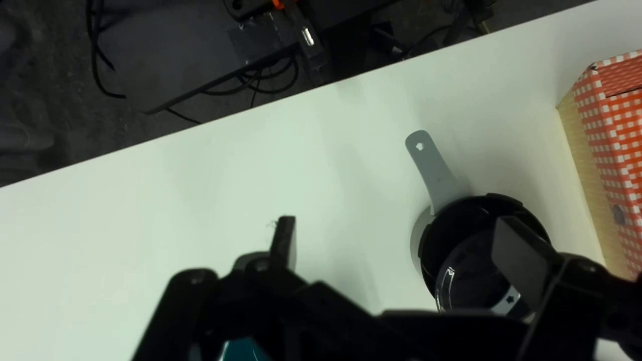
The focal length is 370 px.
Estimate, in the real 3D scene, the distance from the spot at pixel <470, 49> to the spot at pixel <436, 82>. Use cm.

5.2 centimetres

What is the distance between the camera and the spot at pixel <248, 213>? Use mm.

429 millimetres

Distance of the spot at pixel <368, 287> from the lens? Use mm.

418 millimetres

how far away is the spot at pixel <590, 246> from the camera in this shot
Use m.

0.399 metres

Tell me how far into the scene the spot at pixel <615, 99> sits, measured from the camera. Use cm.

38.5 centimetres

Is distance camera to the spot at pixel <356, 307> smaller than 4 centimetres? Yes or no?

no

